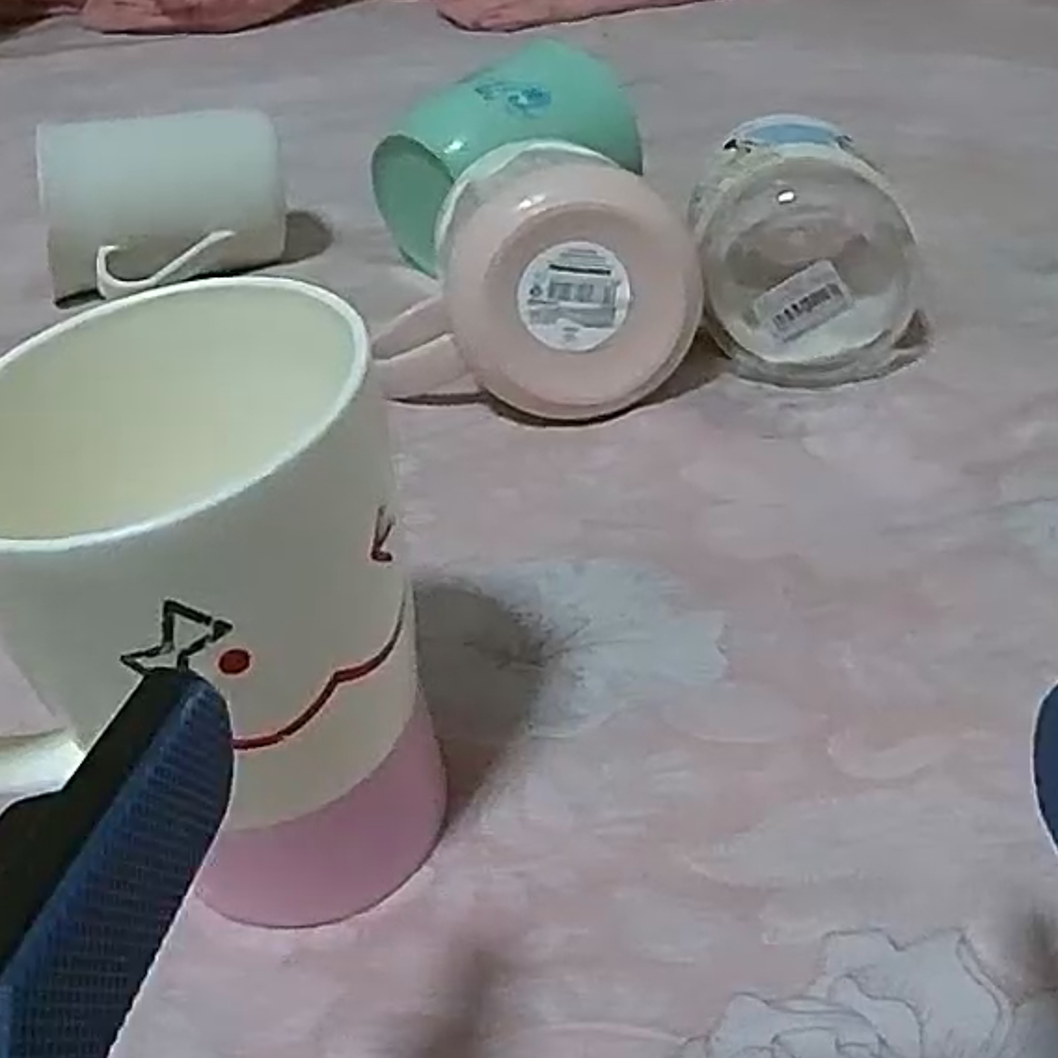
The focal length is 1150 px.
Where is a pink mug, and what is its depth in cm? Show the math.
Pixel: (569, 295)
Endpoints: (436, 246), (675, 367)
Size in pixels = √((675 − 436)² + (367 − 246)²) = 268 px
Actual size ≈ 8.5 cm
Distance from the camera = focal length × actual size ÷ size in pixels = 1150 × 8.5 ÷ 268 = 36.5 cm
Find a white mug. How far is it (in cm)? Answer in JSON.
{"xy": [161, 198], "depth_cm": 46.1}
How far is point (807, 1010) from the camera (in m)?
0.170
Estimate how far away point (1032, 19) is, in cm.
96.5
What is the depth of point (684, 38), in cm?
87.7
